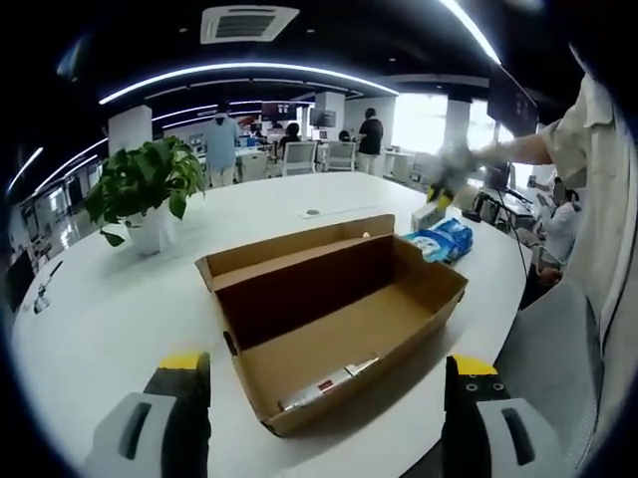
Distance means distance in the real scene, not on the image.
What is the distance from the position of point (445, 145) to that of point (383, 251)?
32.2 centimetres

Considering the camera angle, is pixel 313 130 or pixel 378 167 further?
pixel 378 167

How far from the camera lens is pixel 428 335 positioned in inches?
9.46

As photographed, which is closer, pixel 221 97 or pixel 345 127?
pixel 221 97

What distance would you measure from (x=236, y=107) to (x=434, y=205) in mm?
6768

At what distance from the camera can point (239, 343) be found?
24.6 centimetres

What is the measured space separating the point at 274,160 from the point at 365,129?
167.0cm

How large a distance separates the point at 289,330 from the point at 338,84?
6000 millimetres

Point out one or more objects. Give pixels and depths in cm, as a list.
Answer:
- box (334,315): 30.4 cm

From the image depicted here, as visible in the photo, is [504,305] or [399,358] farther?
[504,305]

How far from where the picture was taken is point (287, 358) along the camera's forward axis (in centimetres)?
23.7

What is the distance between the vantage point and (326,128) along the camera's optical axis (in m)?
3.336

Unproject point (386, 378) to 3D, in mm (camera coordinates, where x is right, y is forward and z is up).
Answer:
(70, 220, -144)

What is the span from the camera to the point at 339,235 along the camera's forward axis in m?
0.469

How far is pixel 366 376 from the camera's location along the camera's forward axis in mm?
167

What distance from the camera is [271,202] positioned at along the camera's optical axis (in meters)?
0.719

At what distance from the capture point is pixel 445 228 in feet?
1.572

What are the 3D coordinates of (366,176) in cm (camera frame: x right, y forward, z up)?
(23.0, 120.4, 51.3)
